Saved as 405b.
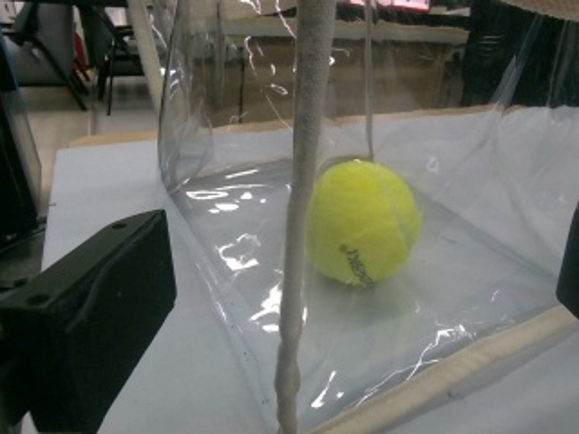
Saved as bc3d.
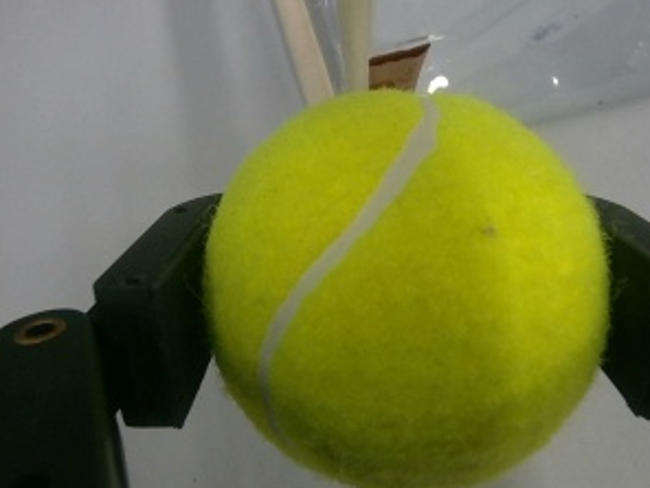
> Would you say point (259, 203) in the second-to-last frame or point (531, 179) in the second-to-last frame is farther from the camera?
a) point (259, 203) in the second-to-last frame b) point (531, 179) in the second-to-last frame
b) point (531, 179) in the second-to-last frame
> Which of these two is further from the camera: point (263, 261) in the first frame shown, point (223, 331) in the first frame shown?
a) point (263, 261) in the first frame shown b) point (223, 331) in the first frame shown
a) point (263, 261) in the first frame shown
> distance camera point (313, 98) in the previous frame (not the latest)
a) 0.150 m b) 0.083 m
b) 0.083 m
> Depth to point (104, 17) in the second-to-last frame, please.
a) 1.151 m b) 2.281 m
b) 2.281 m
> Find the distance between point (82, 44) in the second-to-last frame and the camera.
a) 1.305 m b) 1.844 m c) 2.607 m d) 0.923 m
c) 2.607 m
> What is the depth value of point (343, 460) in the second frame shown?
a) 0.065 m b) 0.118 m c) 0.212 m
a) 0.065 m
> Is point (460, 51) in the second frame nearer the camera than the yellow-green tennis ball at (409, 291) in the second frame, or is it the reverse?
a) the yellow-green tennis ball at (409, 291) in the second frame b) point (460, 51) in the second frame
a) the yellow-green tennis ball at (409, 291) in the second frame
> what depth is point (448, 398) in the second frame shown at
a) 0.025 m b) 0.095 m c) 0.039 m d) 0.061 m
d) 0.061 m
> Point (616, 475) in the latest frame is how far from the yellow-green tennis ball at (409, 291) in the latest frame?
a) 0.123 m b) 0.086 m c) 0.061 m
a) 0.123 m
